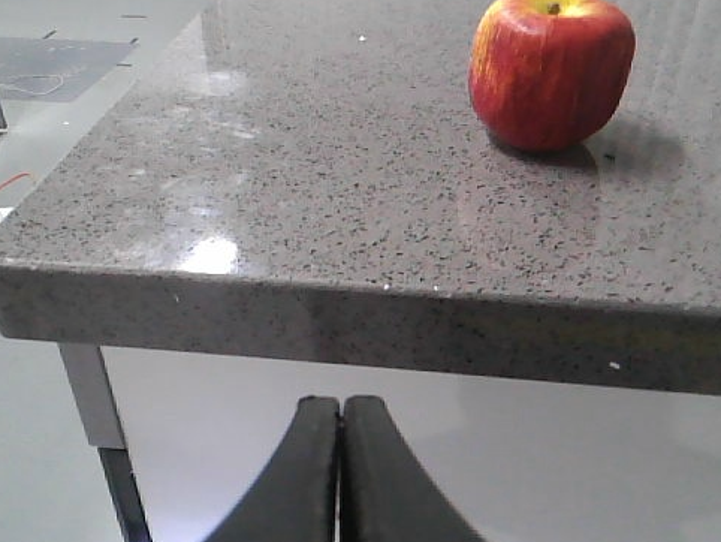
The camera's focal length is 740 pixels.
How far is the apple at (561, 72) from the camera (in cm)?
32.3
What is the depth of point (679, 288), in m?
0.261
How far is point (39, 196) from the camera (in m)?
0.320
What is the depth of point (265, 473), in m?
0.095
